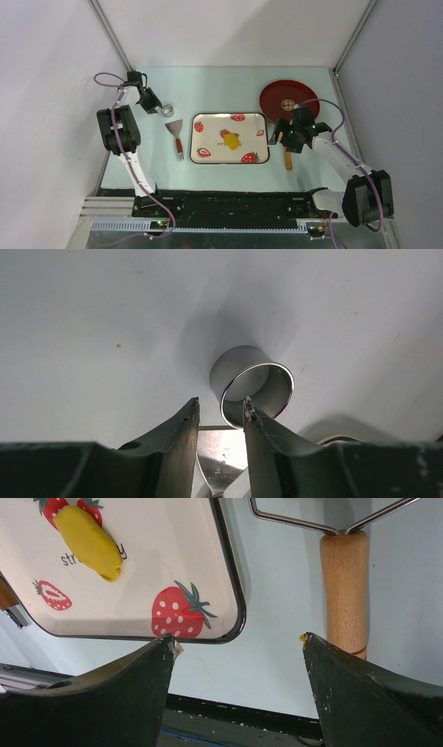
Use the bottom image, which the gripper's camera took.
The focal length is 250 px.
Input: Sideways adjustment for the dough at (88, 543) (inches)? Roughly is fine.
Output: Left 6in.
Input: how much further forward from the jaw tips to the dough at (88, 543)
Report lengths in inches. Roughly is fine.
Output: 5in.
